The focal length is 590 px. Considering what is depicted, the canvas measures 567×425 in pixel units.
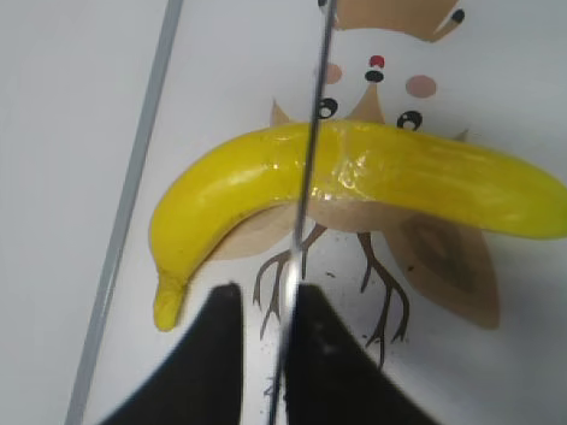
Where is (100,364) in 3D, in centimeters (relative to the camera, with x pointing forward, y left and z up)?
(27.5, 8.5, -7.0)

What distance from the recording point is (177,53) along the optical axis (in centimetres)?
28.5

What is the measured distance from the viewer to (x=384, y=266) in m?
0.261

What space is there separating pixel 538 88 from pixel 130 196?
19.2 cm

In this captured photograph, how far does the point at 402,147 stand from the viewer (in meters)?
0.234

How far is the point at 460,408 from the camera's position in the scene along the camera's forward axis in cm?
25.2

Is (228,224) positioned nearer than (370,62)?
Yes

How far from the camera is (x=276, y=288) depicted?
0.266 meters

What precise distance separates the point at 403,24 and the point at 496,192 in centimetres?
9.4

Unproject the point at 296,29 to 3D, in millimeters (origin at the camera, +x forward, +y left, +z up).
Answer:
(277, -6, 87)

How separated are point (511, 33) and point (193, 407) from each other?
0.804ft

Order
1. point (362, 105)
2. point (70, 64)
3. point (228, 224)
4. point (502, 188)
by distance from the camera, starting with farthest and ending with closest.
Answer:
point (70, 64) → point (362, 105) → point (228, 224) → point (502, 188)

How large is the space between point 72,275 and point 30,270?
0.023 meters

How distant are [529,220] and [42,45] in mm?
246

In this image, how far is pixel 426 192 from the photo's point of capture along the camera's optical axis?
0.232 metres

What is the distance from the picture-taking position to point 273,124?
0.905 ft

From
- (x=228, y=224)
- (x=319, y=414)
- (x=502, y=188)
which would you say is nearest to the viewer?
(x=319, y=414)

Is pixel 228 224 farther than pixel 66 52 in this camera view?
No

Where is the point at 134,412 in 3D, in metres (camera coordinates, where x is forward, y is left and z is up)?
(0.075, 0.019, -0.025)

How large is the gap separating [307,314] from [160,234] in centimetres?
15.6

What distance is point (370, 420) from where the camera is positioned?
7.5 centimetres

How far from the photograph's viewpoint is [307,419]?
0.306 feet

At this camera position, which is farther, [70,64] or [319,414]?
[70,64]
